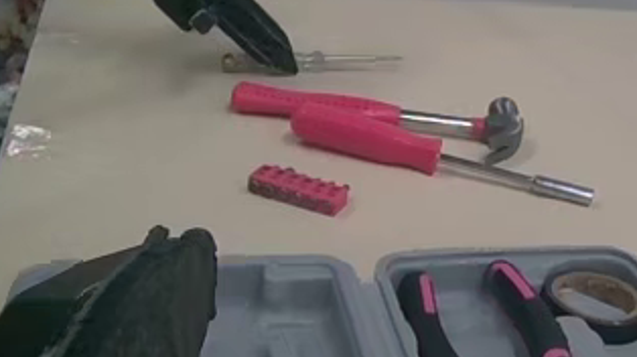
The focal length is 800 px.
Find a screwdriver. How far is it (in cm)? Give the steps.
Pixel: (339, 130)
Edges: (294, 117), (591, 200)
Size in the image = sqrt((591 - 294)^2 + (200 - 117)^2) = 308 px
Real size ≈ 16.4 cm
Depth = focal length * real size / size in the image = 800 * 16.4 / 308 = 42.6 cm
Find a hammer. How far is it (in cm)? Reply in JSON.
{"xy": [502, 126], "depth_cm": 46.7}
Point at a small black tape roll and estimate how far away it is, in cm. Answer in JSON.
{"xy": [613, 307], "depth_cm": 31.7}
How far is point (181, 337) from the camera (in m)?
0.09
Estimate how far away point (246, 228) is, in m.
0.36
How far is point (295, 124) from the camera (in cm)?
43.0
